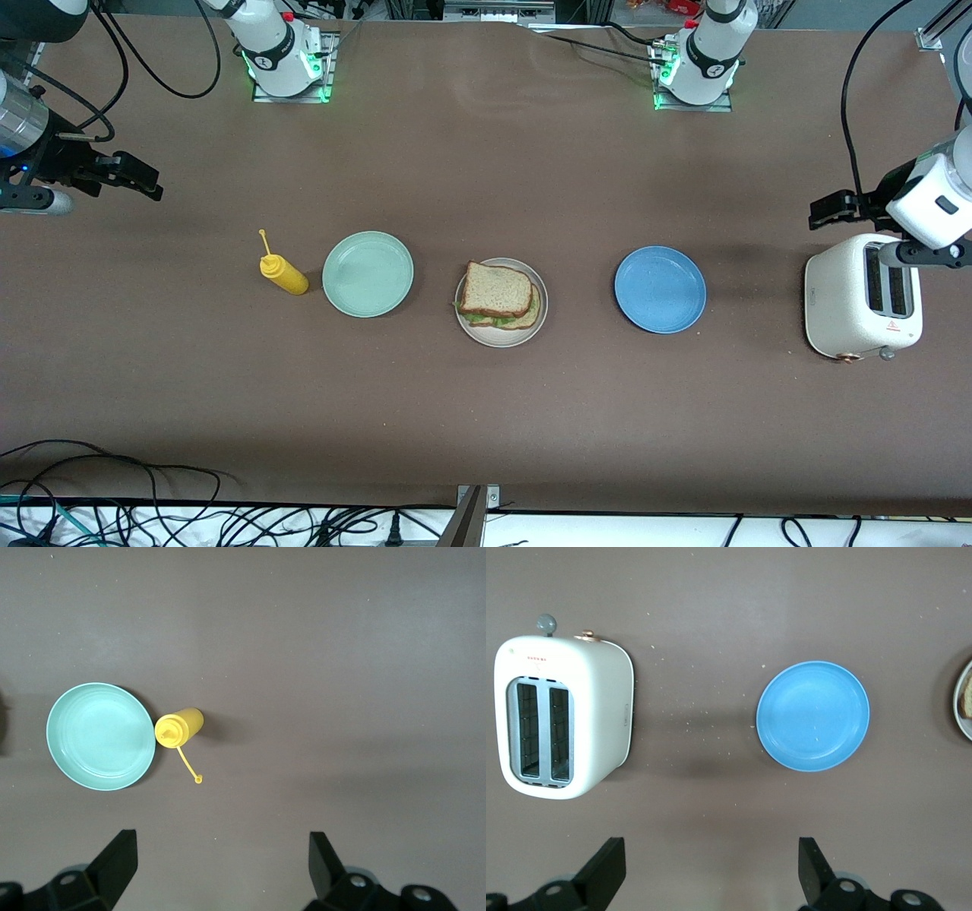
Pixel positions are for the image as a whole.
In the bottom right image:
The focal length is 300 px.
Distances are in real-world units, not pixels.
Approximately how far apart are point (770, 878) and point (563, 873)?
0.450 meters

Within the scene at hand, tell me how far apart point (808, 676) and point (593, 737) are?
0.356 metres

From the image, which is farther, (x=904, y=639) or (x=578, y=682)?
(x=904, y=639)

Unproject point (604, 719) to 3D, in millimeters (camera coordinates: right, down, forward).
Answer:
(-181, -18, 419)

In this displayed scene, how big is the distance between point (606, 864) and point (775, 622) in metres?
0.467

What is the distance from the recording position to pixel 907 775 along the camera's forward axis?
0.566 meters

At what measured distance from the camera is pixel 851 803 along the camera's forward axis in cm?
58.1

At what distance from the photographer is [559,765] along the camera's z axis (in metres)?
0.425

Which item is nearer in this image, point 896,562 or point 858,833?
point 896,562

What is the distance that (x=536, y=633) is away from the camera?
1.677 feet

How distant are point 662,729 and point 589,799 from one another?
21.3 centimetres

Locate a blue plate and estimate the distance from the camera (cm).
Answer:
[813,716], 53.3 cm

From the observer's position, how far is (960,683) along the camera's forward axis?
1.650 ft

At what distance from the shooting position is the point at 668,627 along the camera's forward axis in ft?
1.662

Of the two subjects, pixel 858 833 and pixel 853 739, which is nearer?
pixel 853 739

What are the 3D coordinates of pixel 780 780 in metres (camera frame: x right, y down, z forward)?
(0.095, 0.095, 0.572)

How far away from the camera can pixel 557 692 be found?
1.286 ft

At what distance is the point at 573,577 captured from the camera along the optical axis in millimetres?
489

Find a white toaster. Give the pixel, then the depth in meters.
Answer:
[561, 725], 0.413 meters
